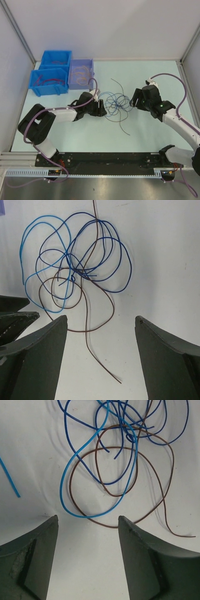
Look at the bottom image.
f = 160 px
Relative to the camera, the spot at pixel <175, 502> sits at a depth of 25.0 cm.
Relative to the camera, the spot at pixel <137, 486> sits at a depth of 20.8 cm.
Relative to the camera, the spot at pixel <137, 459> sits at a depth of 20.2 cm.
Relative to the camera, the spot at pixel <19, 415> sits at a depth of 13.3 cm.
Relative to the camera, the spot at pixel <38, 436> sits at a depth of 14.2 cm.
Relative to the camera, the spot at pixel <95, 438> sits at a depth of 17.1 cm.
